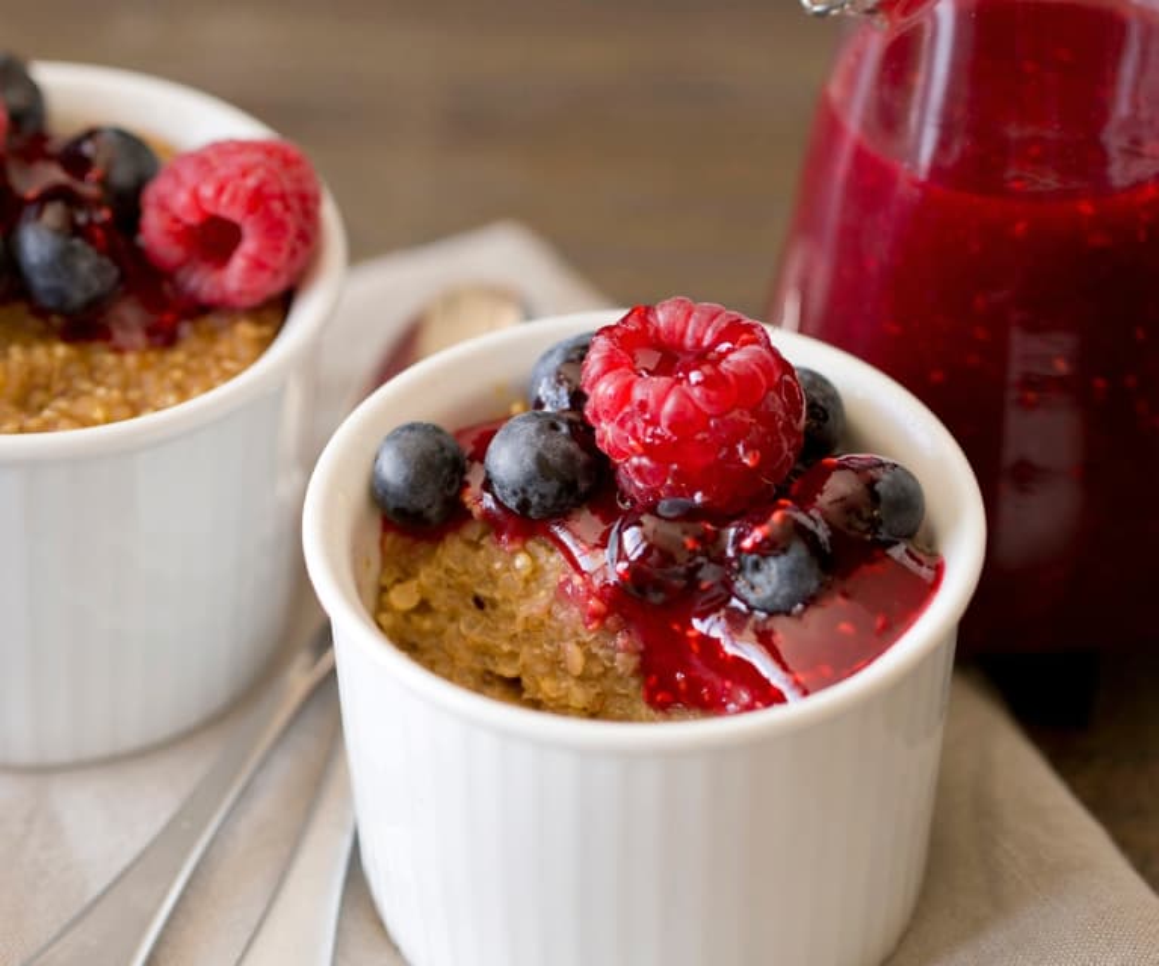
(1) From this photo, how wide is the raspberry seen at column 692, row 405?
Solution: 2.3cm
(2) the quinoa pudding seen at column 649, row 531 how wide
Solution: 5.8cm
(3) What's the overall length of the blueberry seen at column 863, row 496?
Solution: 1.4cm
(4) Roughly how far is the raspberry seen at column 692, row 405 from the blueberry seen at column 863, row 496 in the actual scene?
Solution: 2.2cm
